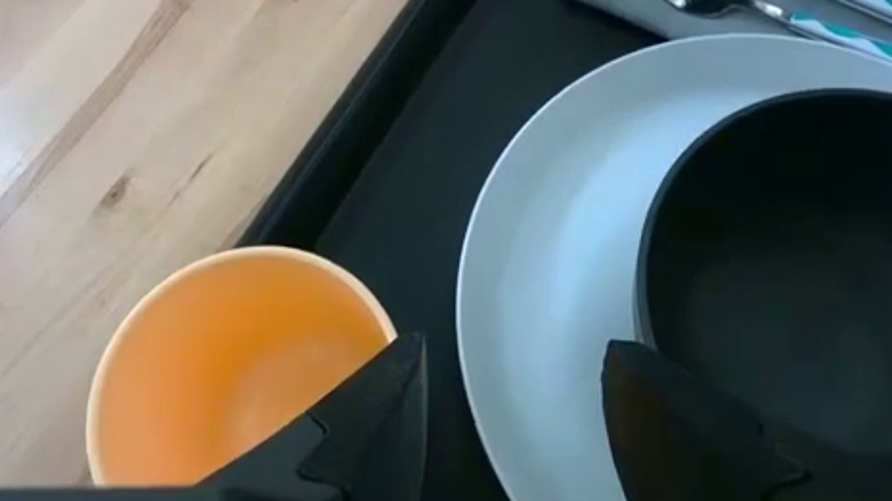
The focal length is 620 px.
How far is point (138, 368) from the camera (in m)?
0.189
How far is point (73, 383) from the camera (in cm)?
27.2
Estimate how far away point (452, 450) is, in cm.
26.1
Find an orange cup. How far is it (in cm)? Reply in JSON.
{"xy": [224, 371], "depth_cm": 24.0}
